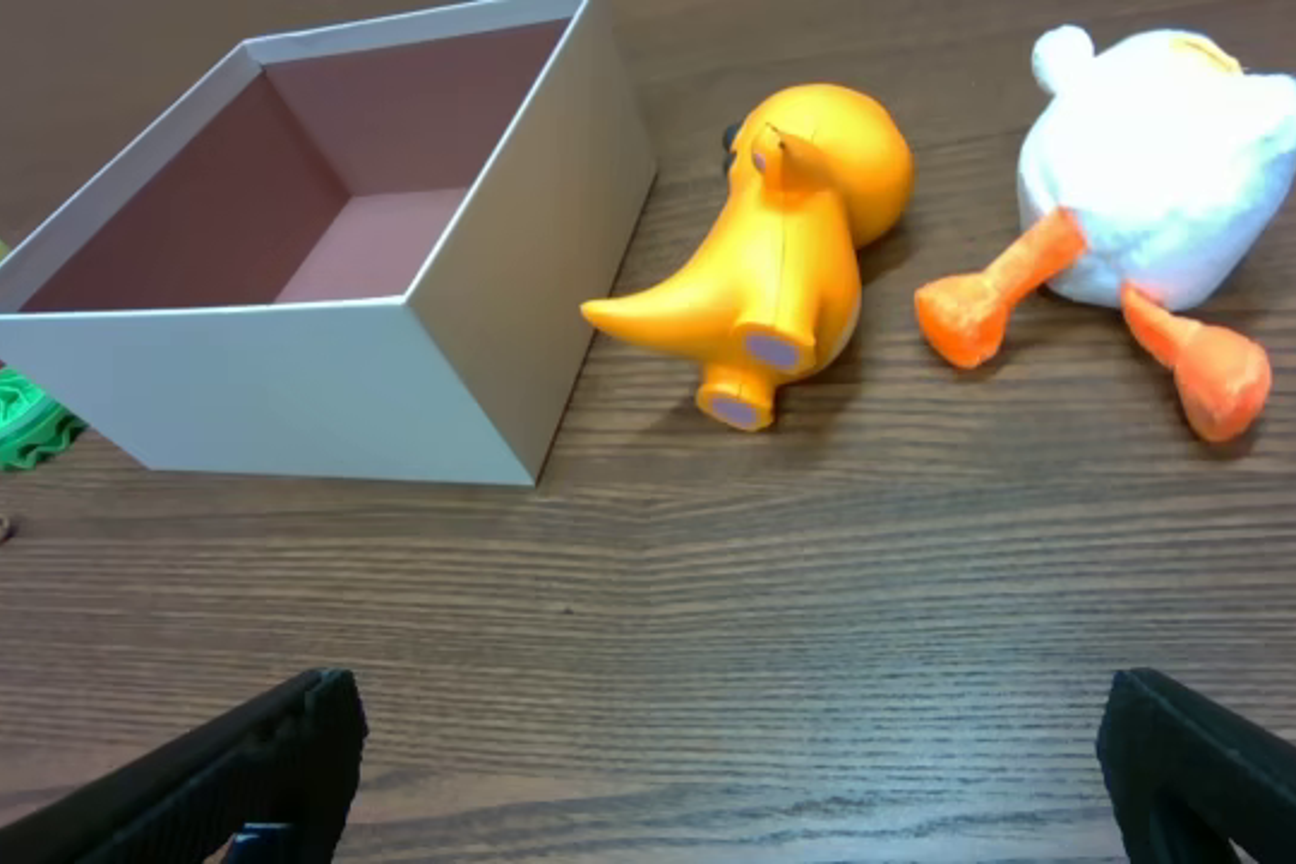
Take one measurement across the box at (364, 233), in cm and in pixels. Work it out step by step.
True size ≈ 21.9 cm
Edge pixels: (48, 220), (625, 245)
Apparent size = √((625 - 48)² + (245 - 220)²) = 578 px
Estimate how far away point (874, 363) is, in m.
0.278
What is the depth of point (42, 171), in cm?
54.0
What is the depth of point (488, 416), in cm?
24.3
